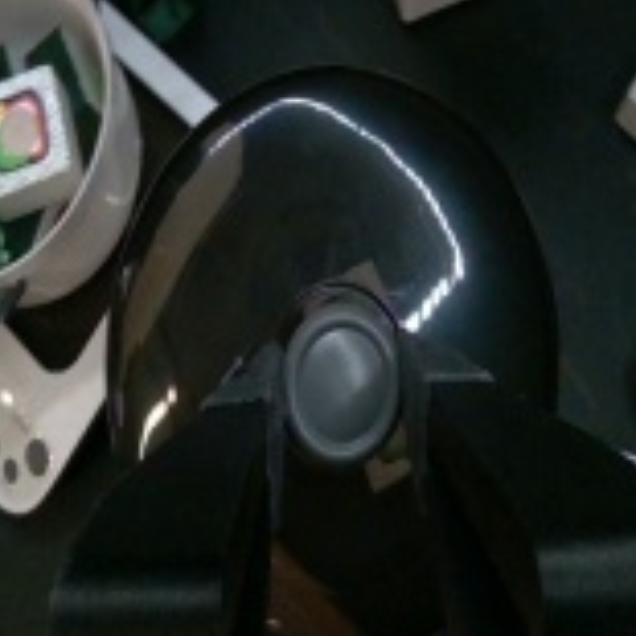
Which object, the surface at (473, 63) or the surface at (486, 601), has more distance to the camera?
The surface at (473, 63) is further.
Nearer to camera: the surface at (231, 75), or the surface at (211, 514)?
It looks like the surface at (211, 514) is nearer.
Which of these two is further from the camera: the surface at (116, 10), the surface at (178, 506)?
Looks like the surface at (116, 10).
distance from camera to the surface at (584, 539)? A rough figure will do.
I'd estimate 7 centimeters.
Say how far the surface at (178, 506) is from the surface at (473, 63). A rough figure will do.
~30 centimeters
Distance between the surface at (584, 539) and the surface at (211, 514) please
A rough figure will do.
It comes to 4 centimeters.
